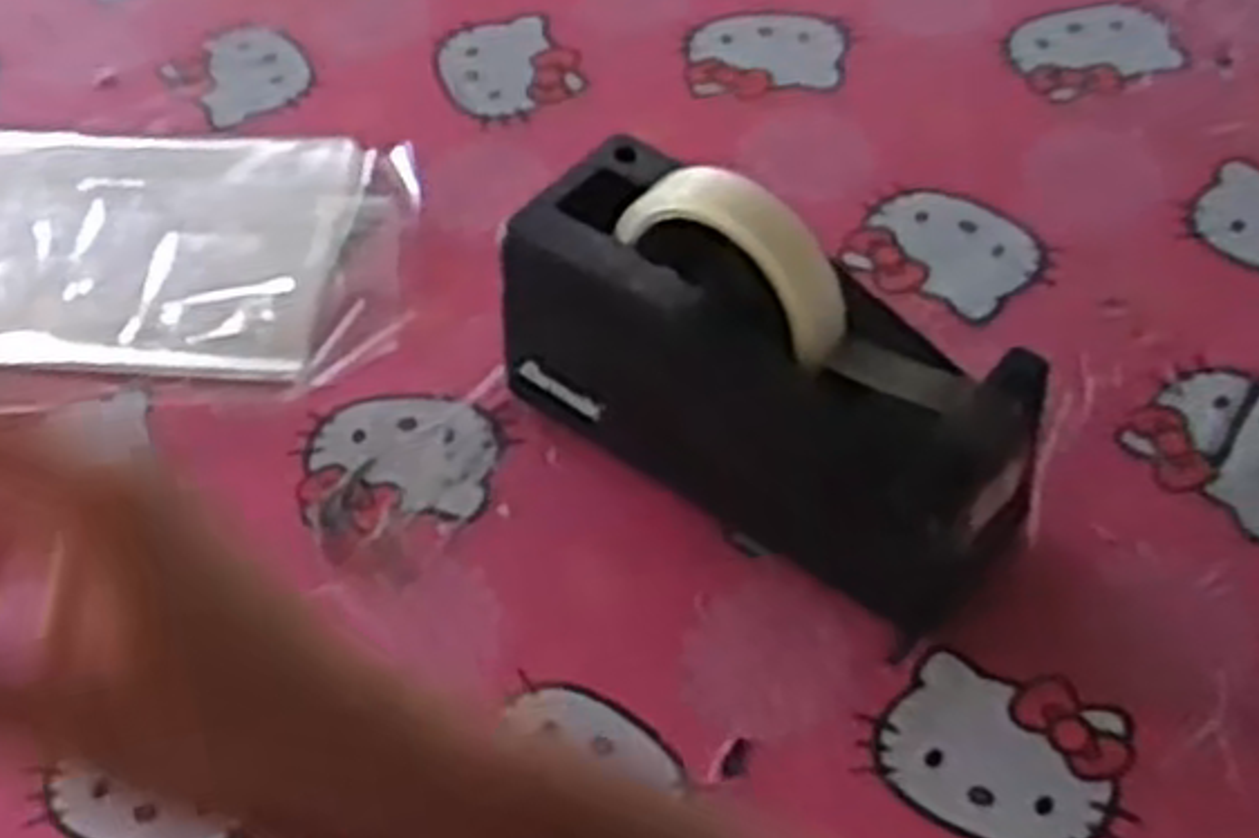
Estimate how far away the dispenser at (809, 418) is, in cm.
57.6
